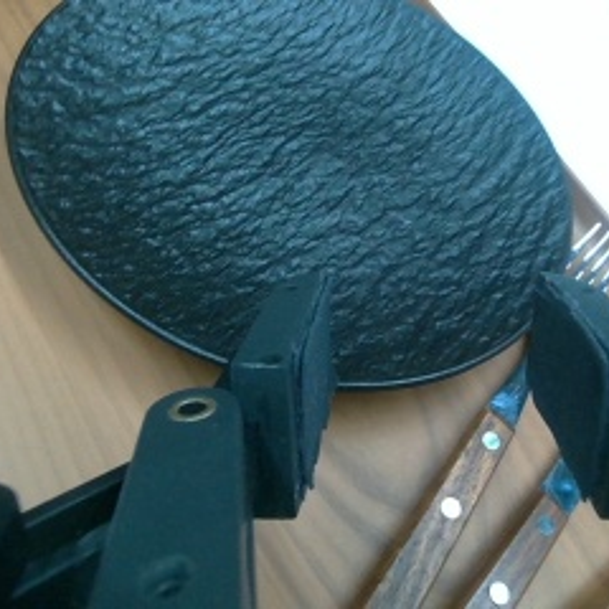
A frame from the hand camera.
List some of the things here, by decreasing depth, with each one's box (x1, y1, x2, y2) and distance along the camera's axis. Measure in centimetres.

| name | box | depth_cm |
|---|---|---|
| black textured plate | [8, 0, 571, 388] | 19.5 |
| knife with wooden handle | [467, 459, 581, 609] | 16.3 |
| knife with wooden handle | [365, 363, 528, 609] | 15.3 |

